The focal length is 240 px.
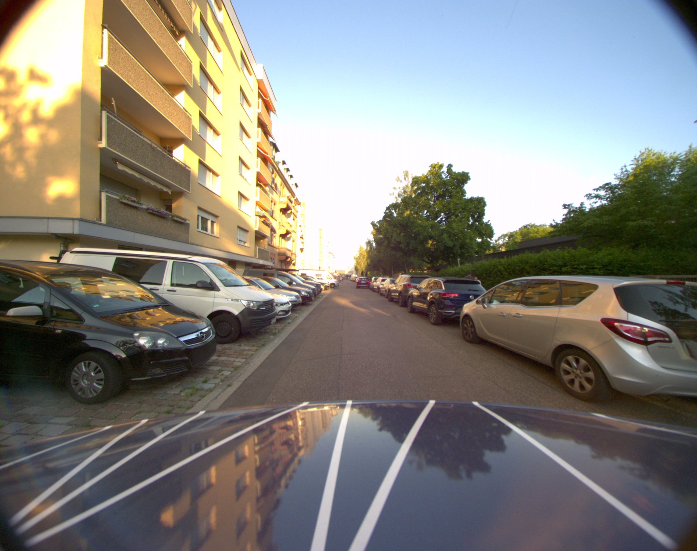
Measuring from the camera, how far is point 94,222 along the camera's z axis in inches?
326

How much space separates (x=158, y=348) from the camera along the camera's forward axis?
3.25m

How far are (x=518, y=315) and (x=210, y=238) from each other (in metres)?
16.4

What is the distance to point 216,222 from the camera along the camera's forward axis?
1628 centimetres

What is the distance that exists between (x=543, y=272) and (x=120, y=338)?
12.9 metres

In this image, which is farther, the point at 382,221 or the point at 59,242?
the point at 382,221

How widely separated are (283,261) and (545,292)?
32205mm

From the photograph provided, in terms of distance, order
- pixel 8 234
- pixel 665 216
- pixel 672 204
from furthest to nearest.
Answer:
1. pixel 672 204
2. pixel 665 216
3. pixel 8 234

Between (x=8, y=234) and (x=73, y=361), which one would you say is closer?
(x=73, y=361)

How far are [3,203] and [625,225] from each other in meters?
22.0

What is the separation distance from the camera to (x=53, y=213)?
7.74 meters

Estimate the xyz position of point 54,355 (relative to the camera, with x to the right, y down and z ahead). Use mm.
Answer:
(-3371, 882, 2791)

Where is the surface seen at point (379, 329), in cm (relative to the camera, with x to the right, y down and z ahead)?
(92, 160, 768)

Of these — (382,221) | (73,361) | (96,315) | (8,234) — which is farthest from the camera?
(382,221)

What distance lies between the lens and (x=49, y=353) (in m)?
2.76

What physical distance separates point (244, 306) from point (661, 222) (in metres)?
15.4

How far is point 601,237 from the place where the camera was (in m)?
10.6

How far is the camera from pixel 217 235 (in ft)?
53.5

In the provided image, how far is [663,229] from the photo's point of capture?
910 centimetres

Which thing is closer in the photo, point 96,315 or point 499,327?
point 96,315

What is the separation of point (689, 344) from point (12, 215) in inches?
604

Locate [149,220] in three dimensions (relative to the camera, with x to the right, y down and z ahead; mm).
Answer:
(-8331, -2382, 10183)

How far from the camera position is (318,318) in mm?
9941
